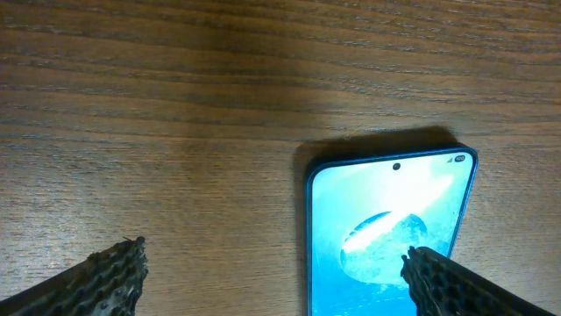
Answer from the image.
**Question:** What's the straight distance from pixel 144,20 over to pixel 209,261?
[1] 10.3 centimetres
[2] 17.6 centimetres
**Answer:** [1] 10.3 centimetres

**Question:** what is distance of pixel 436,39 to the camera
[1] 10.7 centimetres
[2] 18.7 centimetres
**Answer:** [1] 10.7 centimetres

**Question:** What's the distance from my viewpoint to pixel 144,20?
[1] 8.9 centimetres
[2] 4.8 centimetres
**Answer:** [1] 8.9 centimetres

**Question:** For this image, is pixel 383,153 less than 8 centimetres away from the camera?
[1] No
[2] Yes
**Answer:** [1] No

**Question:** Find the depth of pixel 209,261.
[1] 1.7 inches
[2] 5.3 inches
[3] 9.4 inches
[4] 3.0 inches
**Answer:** [2] 5.3 inches

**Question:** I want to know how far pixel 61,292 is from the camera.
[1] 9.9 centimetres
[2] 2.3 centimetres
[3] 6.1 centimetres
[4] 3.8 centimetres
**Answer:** [3] 6.1 centimetres

